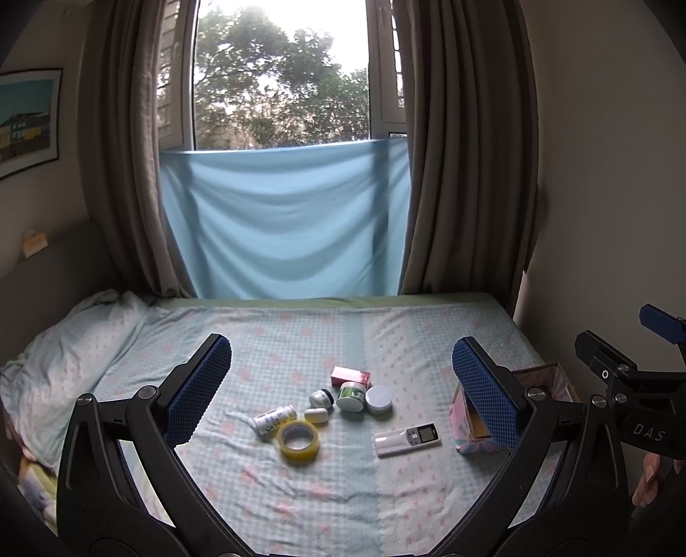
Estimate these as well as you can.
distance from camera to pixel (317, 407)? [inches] 23.4 in.
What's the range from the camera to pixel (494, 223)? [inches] 39.2 in.
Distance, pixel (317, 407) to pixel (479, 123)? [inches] 43.3 in.
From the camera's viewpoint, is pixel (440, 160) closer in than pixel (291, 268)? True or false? True.
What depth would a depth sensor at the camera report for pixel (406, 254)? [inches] 42.2 in.
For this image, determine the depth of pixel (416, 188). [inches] 37.0 in.
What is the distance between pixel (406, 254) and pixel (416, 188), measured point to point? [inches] 10.9 in.
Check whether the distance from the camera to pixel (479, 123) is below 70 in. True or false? True.
